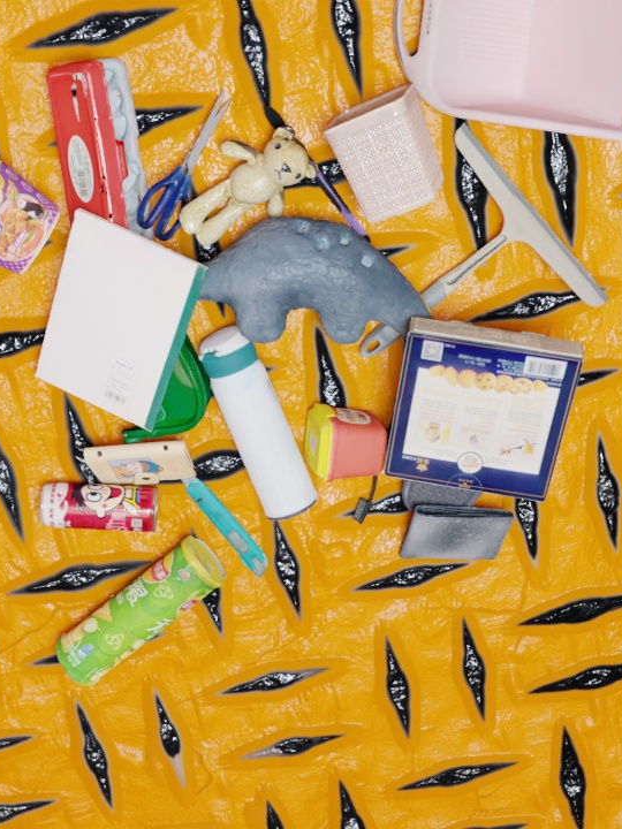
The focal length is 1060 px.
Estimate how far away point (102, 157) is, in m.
1.08
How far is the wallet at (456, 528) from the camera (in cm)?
125.9
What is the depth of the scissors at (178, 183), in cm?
113.5
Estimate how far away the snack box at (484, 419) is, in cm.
113.4
